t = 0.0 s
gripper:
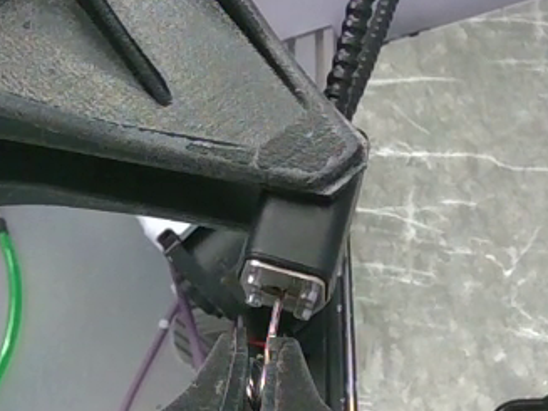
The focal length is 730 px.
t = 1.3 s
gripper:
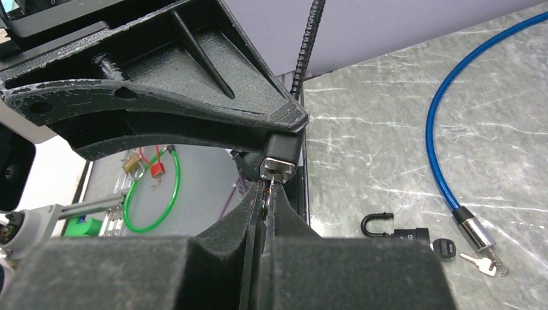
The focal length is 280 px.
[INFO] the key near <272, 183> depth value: 139 millimetres
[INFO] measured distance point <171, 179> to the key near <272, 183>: 643 millimetres
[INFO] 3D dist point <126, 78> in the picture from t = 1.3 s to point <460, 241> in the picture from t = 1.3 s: 456 millimetres
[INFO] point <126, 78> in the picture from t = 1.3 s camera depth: 120 millimetres
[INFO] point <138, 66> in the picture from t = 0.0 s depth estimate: 134 millimetres
